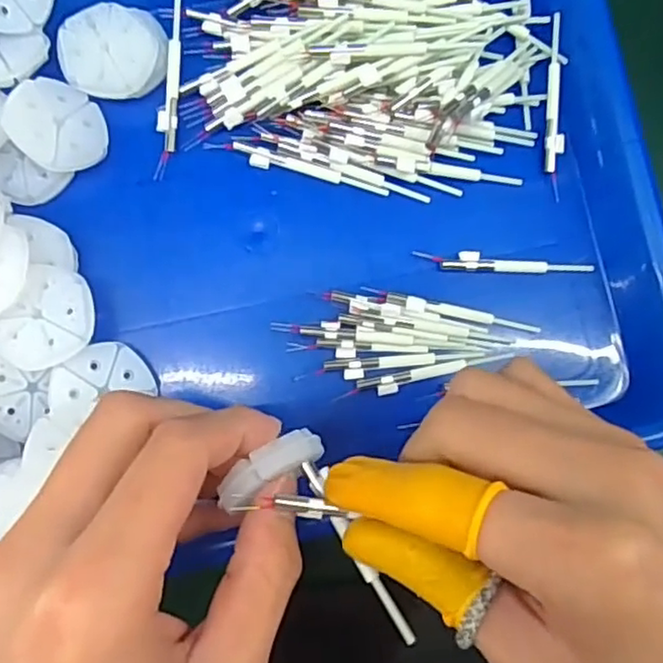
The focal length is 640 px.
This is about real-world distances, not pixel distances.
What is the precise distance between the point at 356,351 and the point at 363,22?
139 millimetres

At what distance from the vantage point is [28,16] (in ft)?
0.840

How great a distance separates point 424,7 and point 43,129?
16.5 centimetres

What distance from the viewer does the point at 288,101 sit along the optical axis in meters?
0.267

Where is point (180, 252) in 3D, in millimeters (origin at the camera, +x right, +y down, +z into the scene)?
(-64, -34, 274)

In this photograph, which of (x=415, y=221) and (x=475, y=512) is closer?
(x=475, y=512)

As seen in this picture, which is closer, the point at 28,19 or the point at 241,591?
the point at 241,591

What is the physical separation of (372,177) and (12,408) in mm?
171

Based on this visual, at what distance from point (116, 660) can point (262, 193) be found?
18.7 centimetres

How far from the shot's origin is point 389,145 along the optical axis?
0.881ft

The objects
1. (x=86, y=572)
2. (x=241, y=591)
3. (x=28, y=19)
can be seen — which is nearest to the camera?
(x=86, y=572)

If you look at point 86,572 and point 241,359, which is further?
point 241,359

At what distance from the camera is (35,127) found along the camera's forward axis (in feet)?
0.824

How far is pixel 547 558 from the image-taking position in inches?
5.85

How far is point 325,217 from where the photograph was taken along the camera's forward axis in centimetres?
27.6

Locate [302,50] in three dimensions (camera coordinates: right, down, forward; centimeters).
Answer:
(-1.2, -11.7, 26.6)

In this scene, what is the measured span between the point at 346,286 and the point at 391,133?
6.7 centimetres

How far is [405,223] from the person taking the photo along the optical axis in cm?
27.8

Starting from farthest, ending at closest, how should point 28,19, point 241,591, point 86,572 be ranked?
1. point 28,19
2. point 241,591
3. point 86,572

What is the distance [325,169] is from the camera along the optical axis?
0.900 feet

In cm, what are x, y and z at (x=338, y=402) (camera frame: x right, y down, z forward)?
(0.3, 3.0, 26.7)

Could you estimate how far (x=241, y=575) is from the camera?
0.615ft

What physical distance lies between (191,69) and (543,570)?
0.241m
